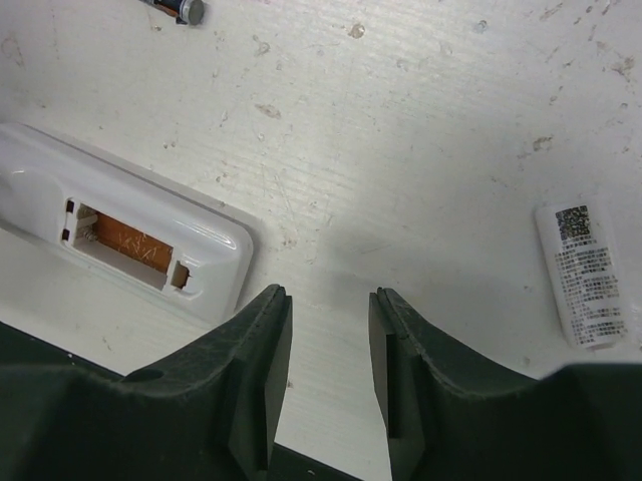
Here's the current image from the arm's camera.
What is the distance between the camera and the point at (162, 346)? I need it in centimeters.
Estimated at 22.3 cm.
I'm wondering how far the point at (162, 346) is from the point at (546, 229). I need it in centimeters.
18.6 cm or so.
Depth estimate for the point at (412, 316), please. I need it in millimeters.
About 110 mm.
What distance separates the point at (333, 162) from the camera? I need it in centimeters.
It's roughly 17.3 cm from the lens.
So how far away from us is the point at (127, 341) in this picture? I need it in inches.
I'd say 9.0 in.
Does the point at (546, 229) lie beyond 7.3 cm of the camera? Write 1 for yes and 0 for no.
1
